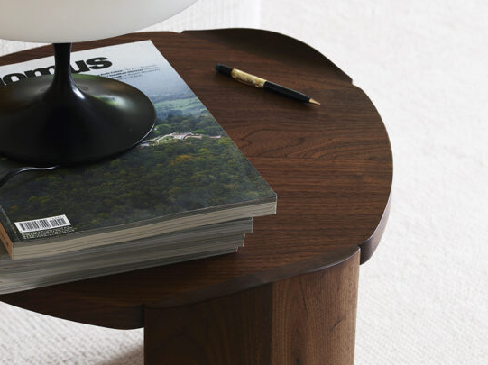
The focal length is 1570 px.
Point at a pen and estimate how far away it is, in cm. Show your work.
Location: (264, 84)
Edges: (215, 67), (319, 104)
Apparent size = √((319 − 215)² + (104 − 67)²) = 110 px
Physical size ≈ 11.9 cm
Distance = focal length × physical size / apparent size = 1570 × 11.9 / 110 = 169.8 cm
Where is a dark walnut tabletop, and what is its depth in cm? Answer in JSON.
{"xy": [264, 130], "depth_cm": 159.6}
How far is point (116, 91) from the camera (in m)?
1.577
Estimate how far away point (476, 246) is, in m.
2.228
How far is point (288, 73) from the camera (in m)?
1.714
